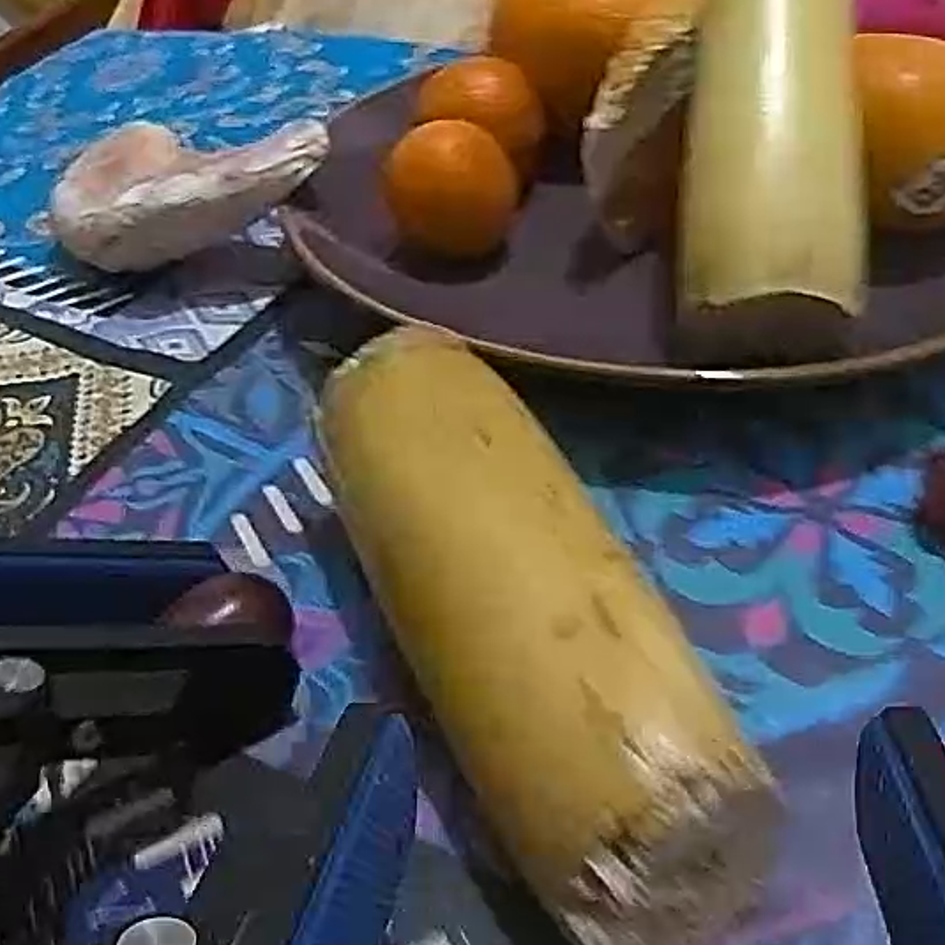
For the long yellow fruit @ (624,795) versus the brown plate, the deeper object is the brown plate.
